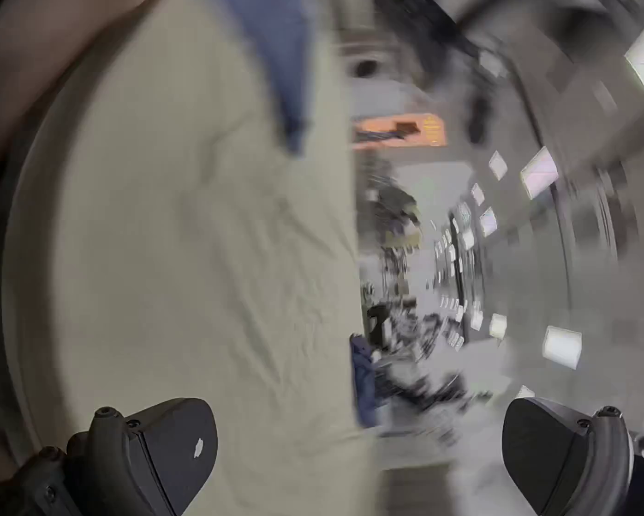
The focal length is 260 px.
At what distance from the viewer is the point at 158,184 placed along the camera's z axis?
0.177m

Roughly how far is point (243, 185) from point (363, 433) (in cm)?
71.5

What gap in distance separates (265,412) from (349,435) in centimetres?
37.5

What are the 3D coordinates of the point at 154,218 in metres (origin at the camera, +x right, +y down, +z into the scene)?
(-0.127, -0.031, 0.173)

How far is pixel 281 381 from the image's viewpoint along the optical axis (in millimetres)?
310

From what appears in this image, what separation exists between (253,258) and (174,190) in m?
0.127

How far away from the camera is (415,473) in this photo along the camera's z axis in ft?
3.171

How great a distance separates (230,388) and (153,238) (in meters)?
0.151

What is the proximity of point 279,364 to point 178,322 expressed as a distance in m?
0.165

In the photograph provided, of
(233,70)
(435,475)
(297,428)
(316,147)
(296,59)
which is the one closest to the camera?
(233,70)

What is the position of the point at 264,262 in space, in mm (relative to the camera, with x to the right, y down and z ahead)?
(-71, 5, 320)

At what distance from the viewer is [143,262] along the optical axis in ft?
0.531

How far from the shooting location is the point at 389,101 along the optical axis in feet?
8.725

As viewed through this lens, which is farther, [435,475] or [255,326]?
[435,475]

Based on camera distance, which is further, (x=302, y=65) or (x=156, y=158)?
(x=302, y=65)

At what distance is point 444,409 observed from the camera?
2.227 meters

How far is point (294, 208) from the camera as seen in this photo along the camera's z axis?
417 millimetres

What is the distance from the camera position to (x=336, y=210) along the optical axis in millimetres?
666

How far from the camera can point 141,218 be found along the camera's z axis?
0.531ft

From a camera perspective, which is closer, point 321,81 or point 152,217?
point 152,217

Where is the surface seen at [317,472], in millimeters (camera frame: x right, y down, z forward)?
(-21, 340, 327)

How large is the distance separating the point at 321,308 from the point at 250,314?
0.751 ft

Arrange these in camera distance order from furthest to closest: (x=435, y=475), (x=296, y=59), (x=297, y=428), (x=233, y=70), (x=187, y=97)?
(x=435, y=475)
(x=296, y=59)
(x=297, y=428)
(x=233, y=70)
(x=187, y=97)
